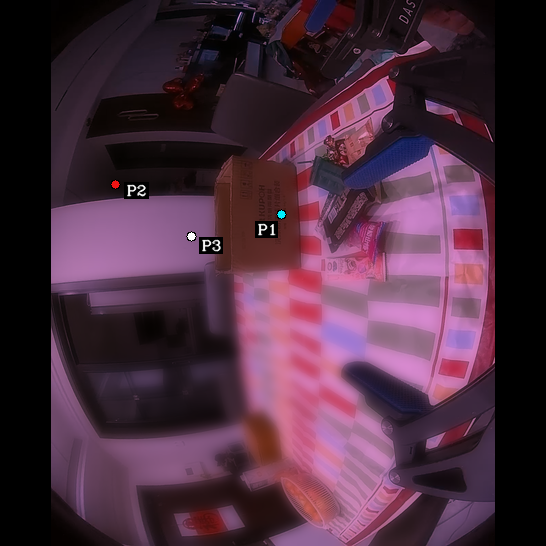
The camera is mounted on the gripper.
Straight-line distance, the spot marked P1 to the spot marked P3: 127.3 cm.
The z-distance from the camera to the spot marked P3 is 146.8 cm.
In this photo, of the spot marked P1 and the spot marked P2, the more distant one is the spot marked P2.
